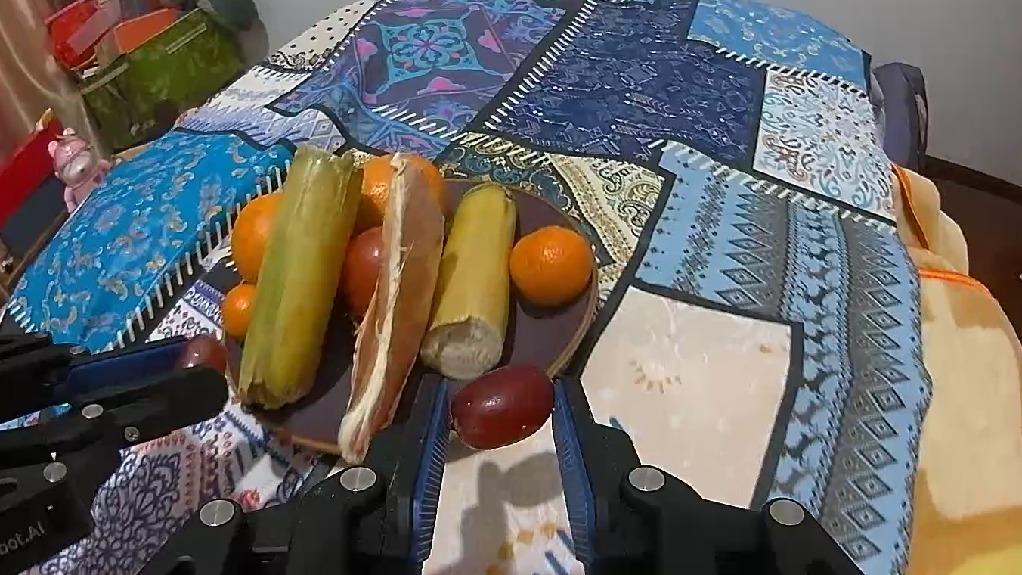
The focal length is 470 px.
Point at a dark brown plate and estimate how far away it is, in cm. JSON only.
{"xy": [540, 338], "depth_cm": 19.6}
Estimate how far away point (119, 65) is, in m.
0.927
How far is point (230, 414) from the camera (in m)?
0.203
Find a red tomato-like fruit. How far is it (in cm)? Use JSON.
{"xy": [503, 406], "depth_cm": 10.9}
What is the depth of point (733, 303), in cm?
22.1
